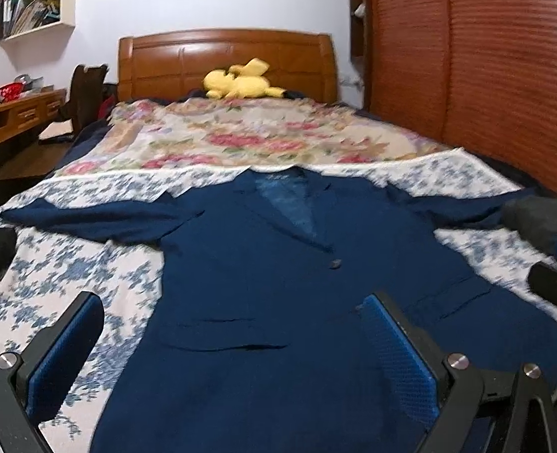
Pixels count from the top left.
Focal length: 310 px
What is the depth value of the surface at [156, 178]? Tell me briefly.
The camera is 69.2 centimetres from the surface at [156, 178].

Estimate the distance between the camera and the surface at [332, 111]. Tell me briefly.
Roughly 161.2 centimetres from the viewpoint.

What's the spatial distance between the surface at [270, 124] and the surface at [414, 246]? Tell me briefly.
Roughly 105.2 centimetres.

Is the surface at [270, 124] at less than 100 centimetres from the camera? (Y/N)
N

